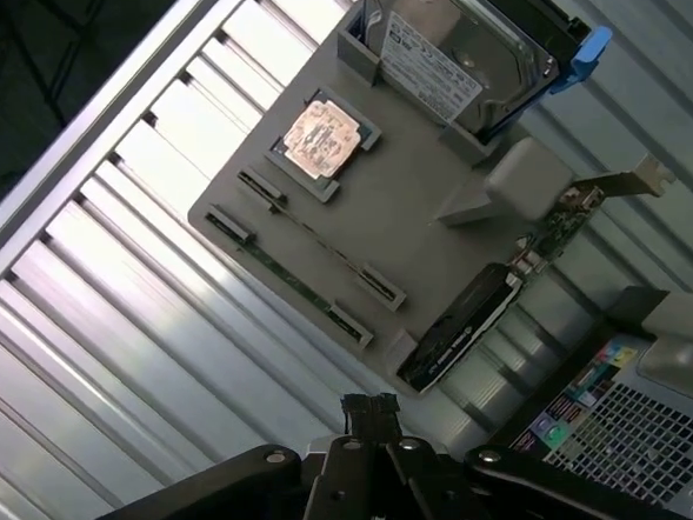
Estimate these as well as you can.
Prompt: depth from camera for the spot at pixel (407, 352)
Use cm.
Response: around 30.1 centimeters

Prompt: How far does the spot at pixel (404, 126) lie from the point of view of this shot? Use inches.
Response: around 13.2 inches

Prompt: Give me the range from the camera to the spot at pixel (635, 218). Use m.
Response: around 0.349 meters

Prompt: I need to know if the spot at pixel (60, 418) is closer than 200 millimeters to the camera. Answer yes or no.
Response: no

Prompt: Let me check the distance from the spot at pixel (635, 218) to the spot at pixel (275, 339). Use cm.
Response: around 28.7 centimeters

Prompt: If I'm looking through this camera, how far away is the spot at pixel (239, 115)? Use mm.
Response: around 343 millimeters

